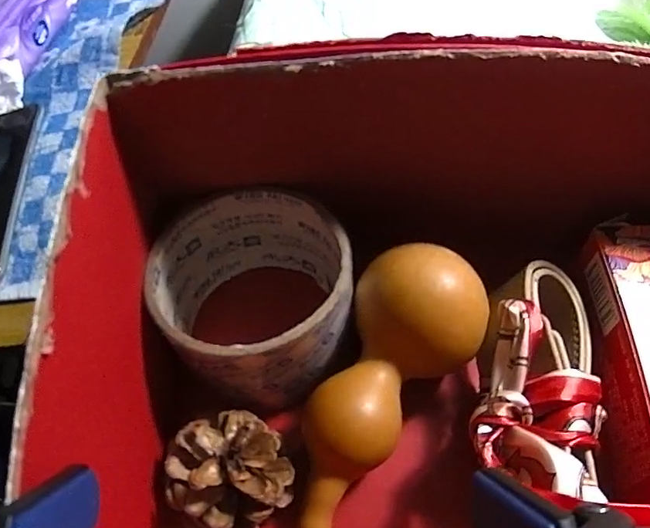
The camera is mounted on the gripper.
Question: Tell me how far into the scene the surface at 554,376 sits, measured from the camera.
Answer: 205 mm

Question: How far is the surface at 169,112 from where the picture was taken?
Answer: 201 mm

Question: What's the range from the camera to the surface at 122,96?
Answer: 192 mm

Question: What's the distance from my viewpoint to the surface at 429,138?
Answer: 222 mm

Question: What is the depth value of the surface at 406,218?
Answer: 264 mm

